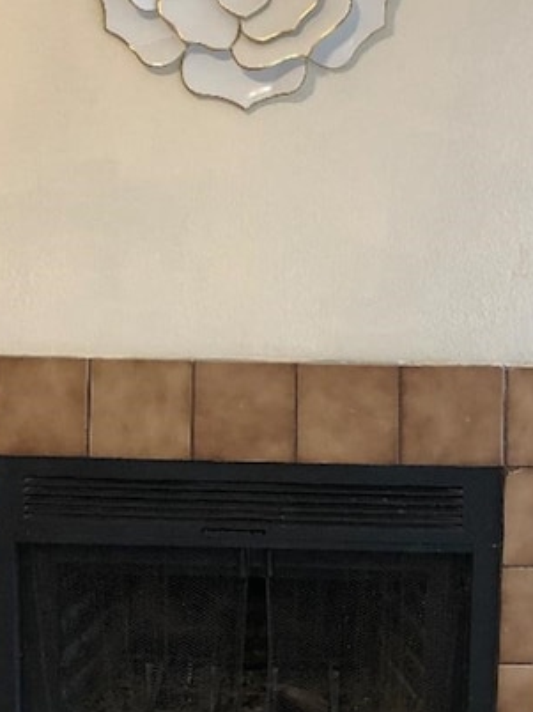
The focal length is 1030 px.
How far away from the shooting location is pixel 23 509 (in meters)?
1.64

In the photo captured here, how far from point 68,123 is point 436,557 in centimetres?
88

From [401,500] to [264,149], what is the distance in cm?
58

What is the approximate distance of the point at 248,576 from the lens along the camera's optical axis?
168 centimetres

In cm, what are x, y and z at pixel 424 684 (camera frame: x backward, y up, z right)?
(-172, -52, 25)

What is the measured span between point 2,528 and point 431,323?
74 centimetres

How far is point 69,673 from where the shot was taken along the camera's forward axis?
1733 mm

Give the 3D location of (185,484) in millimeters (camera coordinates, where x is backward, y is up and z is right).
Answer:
(-1618, -195, -126)

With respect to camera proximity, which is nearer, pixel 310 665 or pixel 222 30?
pixel 222 30

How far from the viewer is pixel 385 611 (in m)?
1.70

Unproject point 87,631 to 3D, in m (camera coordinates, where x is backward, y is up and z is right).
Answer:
(-1.72, -0.44, -0.29)

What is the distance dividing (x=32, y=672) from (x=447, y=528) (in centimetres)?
70

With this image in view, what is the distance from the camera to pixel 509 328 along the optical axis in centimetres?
157

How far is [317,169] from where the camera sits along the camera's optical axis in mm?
1529

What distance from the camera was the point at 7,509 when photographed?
164cm

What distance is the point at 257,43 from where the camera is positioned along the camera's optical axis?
1.48 m

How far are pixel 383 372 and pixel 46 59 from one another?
0.70 meters

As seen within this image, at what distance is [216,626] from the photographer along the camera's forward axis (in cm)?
171

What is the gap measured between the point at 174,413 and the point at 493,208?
58cm
